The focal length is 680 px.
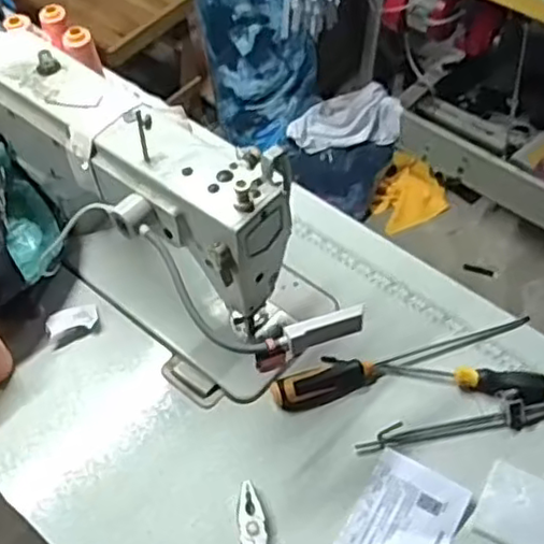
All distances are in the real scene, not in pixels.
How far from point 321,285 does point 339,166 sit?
958 millimetres

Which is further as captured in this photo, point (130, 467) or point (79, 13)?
point (79, 13)

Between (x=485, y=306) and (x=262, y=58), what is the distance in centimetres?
101.6

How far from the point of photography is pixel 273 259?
28.03 inches

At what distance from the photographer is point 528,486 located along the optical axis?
27.16 inches

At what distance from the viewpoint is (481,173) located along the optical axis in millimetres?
1680

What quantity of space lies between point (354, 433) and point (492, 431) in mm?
146

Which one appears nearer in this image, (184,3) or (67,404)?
(67,404)

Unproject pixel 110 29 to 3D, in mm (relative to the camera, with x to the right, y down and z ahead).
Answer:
(-380, -562, 1634)

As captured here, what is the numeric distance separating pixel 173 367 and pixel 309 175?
1043 millimetres

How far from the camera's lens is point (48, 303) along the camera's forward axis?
2.734ft

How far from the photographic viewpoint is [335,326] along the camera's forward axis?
0.648 m

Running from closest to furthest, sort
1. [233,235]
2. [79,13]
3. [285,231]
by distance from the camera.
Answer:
[233,235] < [285,231] < [79,13]

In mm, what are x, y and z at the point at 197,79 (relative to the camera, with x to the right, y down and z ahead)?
(-207, -522, 1915)

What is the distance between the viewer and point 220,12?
1.592m

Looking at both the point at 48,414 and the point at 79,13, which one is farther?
the point at 79,13

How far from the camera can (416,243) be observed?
183.9 centimetres

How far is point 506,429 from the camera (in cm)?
72.6

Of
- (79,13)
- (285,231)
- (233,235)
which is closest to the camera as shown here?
(233,235)

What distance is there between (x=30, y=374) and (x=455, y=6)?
1.036 meters

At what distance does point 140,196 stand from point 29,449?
0.984 ft

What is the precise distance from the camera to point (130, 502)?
2.248 ft

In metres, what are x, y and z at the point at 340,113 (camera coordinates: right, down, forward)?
(0.164, -0.383, 1.731)
